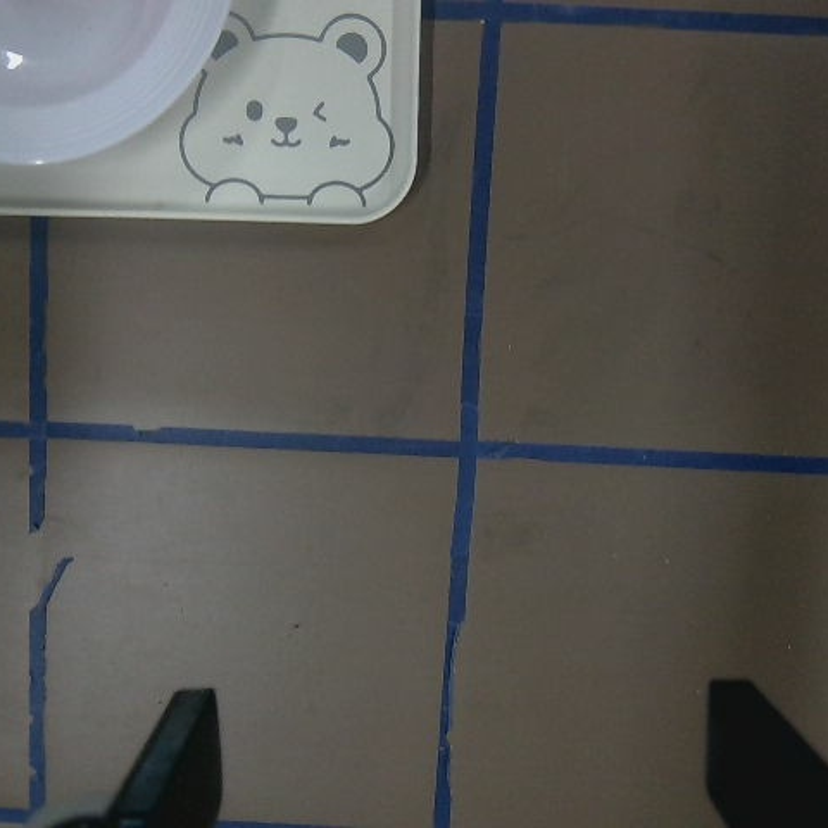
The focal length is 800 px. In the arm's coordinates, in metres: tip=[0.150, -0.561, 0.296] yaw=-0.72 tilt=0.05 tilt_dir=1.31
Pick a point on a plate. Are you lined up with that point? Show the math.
Plate: at (6, 81)
Where the gripper would land: (433, 491)
Gap right in the picture ≈ -0.227 m
Gap up in the picture ≈ 0.229 m
Picture right, in the arm's axes = (cos(yaw), sin(yaw)) = (cos(-0.72), sin(-0.72)) = (0.752, -0.659)
Picture up, in the arm's axes = (-sin(yaw), cos(yaw)) = (0.659, 0.752)
Move = gap right × picture right + gap up × picture up = -0.227 × (0.752, -0.659) + 0.229 × (0.659, 0.752) = (-0.020, 0.322) m
Goal = tip + move = (0.150, -0.561) + (-0.020, 0.322) = (0.130, -0.239) m
Length of the move = √((-0.020)² + 0.322²) = 0.323 m
Lined up (within 0.02 m)? 0.323 ≥ 0.02, so no
